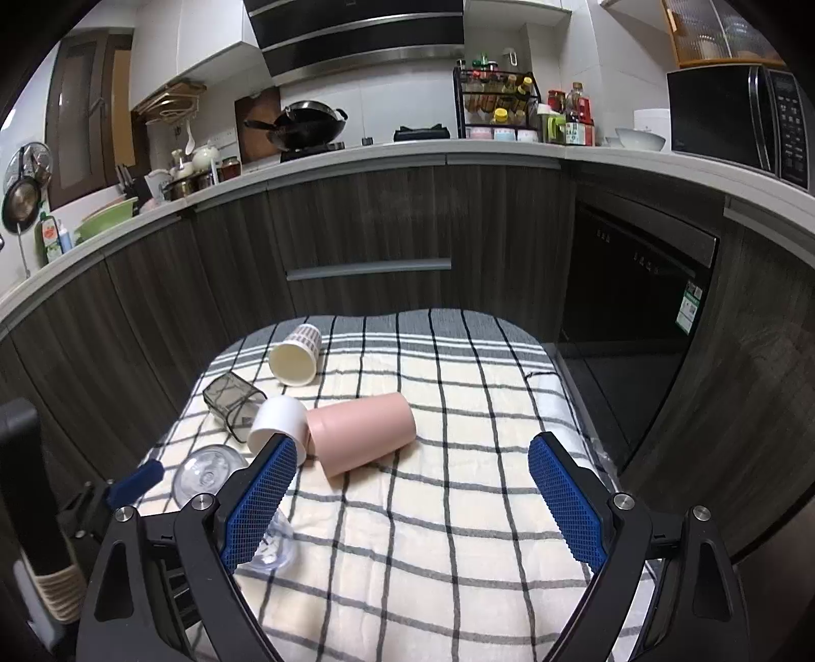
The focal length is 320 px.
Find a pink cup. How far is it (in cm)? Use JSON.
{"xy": [352, 433], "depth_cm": 29.6}
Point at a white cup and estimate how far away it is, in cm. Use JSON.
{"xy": [293, 361], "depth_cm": 43.7}
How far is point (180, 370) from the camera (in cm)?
94.0
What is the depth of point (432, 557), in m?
0.235
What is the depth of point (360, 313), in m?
1.143
